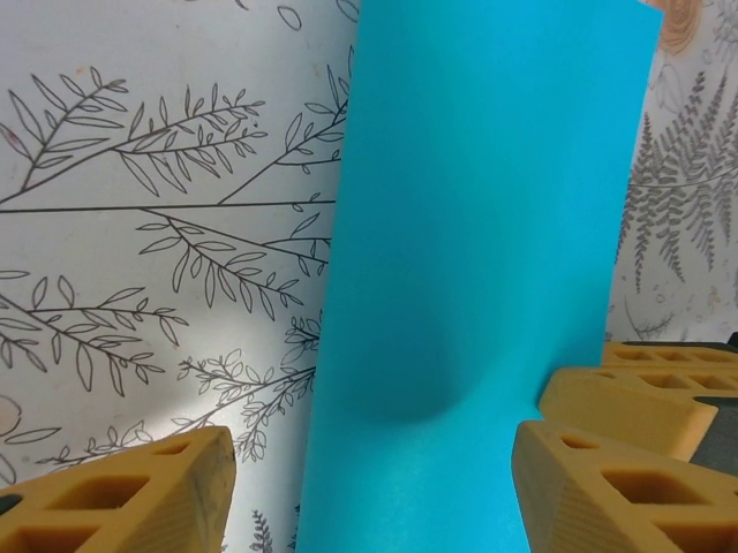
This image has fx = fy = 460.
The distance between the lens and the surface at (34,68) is 7.9 cm.
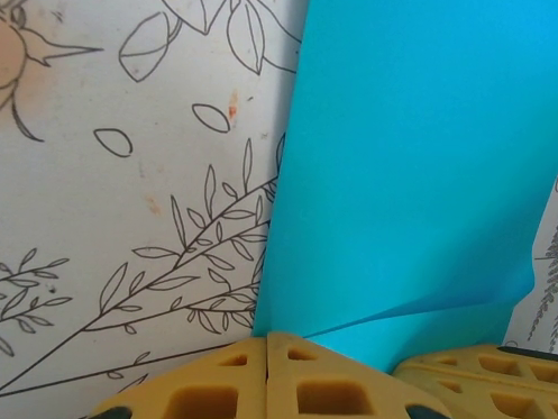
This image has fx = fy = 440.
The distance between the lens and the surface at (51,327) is 6.9 cm.
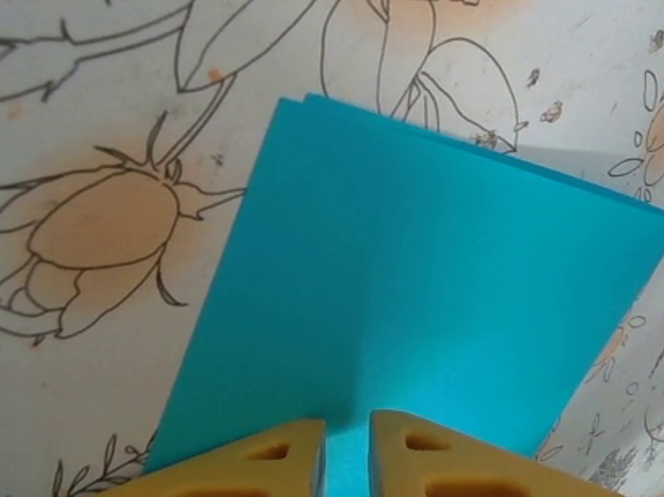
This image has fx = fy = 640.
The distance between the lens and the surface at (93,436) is 6.9 cm.
